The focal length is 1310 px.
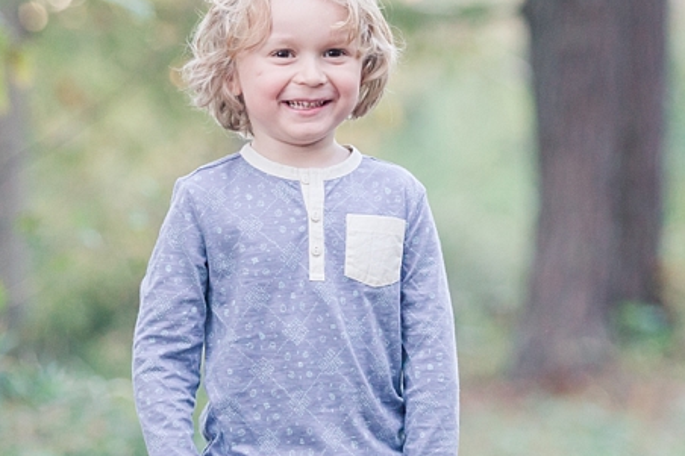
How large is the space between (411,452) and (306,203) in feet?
1.52

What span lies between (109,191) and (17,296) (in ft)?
14.8

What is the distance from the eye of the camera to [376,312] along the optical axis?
2.32m

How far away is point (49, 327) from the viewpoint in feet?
41.3

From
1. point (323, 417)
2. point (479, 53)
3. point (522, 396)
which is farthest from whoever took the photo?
point (479, 53)

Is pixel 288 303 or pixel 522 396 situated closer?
pixel 288 303

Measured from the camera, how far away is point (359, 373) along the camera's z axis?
229 cm

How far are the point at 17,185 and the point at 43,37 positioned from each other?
63.9 inches

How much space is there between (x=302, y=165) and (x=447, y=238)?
48.6 feet

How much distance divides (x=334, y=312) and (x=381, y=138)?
68.5ft

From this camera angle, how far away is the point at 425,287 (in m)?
2.33

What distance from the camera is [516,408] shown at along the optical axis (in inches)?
392

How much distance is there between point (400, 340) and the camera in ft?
7.70

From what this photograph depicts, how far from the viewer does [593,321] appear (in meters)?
10.6

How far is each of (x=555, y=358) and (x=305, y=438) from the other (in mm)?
8471

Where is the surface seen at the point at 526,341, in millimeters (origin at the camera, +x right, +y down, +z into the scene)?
(1503, 927, 10667)

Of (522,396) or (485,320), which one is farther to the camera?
(485,320)

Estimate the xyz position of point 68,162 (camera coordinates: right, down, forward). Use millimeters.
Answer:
(-2446, -594, 12000)

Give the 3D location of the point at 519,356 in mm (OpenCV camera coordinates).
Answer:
(1443, 1051, 10689)

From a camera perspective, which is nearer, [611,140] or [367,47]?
[367,47]

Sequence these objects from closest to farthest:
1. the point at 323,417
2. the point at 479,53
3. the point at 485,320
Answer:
the point at 323,417 < the point at 479,53 < the point at 485,320

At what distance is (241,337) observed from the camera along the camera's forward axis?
2283 millimetres

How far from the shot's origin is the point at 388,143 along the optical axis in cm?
2712
